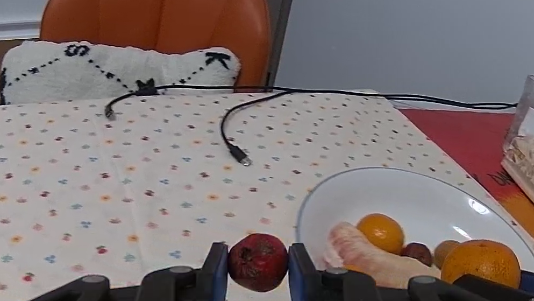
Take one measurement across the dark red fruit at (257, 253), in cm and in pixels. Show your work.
True size ~ 2.2 cm
Edges: (257, 233), (257, 291)
Size in the image = 291 - 233 = 58 px
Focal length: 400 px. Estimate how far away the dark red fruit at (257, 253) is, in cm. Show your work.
Distance from the camera = focal length * true size / size in the image = 400 * 2.2 / 58 = 15.2 cm
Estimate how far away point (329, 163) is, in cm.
40.6
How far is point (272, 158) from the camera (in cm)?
39.8
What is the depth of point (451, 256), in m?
0.185
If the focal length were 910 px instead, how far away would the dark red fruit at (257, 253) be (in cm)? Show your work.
Distance from the camera = focal length * true size / size in the image = 910 * 2.2 / 58 = 34.5 cm
